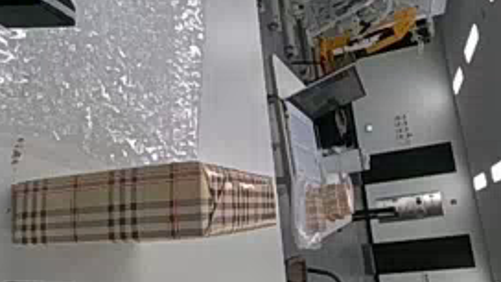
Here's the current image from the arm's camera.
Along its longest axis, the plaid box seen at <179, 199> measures 13.4 cm.
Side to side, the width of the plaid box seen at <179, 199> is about 3.1 cm.
